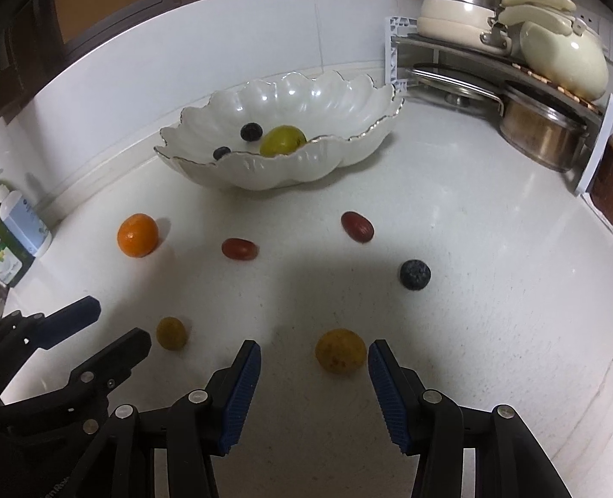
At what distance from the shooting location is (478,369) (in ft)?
0.412

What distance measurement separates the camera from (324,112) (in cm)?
34.6

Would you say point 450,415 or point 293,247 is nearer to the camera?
point 450,415

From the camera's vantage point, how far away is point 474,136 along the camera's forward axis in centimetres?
31.6

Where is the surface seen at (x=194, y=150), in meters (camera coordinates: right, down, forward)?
(-0.142, -0.128, 0.300)

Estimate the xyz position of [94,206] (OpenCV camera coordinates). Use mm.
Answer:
(-360, -83, 339)

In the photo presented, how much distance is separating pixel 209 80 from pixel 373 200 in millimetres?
358

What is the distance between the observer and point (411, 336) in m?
0.149

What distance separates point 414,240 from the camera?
0.651ft

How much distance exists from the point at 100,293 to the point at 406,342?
0.932ft

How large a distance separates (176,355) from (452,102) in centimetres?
58.1

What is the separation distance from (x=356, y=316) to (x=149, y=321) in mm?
162

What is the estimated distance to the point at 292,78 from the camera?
1.174 feet

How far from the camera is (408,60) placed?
399mm

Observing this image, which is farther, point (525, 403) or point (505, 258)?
point (505, 258)

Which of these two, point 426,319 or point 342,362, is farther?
point 426,319

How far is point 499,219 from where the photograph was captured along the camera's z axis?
203mm

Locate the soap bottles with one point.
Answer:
(24,224)
